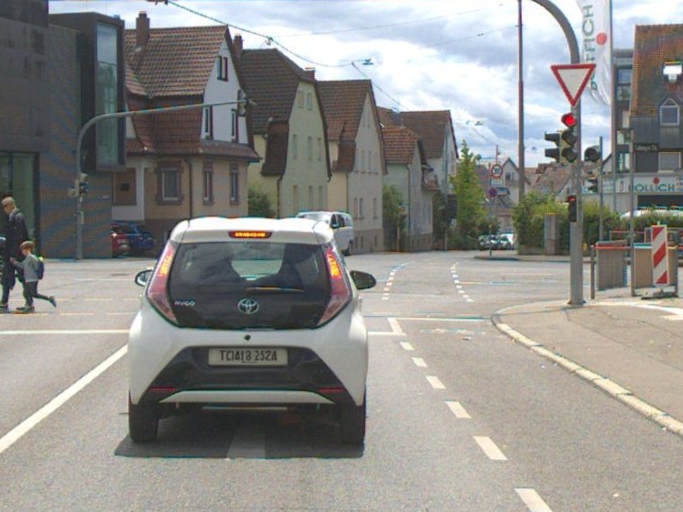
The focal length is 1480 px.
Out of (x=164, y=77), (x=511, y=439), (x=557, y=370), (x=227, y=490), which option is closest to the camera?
(x=227, y=490)

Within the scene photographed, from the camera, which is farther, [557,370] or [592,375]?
[557,370]

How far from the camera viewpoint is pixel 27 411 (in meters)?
11.6

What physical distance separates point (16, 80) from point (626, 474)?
4805 centimetres

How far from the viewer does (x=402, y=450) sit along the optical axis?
32.3 ft

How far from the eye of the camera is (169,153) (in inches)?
2808

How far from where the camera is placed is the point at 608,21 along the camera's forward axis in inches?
2510

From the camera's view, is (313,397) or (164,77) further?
(164,77)

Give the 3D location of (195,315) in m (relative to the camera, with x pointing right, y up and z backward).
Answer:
(-0.93, -0.36, -9.51)

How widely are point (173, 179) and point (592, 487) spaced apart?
6463 cm

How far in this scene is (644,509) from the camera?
798 cm

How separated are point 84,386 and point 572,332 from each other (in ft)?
27.3

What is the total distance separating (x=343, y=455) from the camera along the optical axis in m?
9.52

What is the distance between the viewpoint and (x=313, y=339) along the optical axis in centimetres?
952

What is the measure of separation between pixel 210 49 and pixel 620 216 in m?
26.4

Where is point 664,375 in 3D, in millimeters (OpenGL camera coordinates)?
(3119, -1107, -14273)

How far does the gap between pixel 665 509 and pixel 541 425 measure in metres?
3.23

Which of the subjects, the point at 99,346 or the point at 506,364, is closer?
the point at 506,364

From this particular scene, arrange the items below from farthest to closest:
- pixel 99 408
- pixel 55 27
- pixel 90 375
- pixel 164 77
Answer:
pixel 164 77, pixel 55 27, pixel 90 375, pixel 99 408

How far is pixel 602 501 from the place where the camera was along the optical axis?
26.9 ft

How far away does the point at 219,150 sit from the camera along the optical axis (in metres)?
73.7

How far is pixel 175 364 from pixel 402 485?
1789 millimetres

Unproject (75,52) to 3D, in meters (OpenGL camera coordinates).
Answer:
(-10.78, 7.87, -60.15)
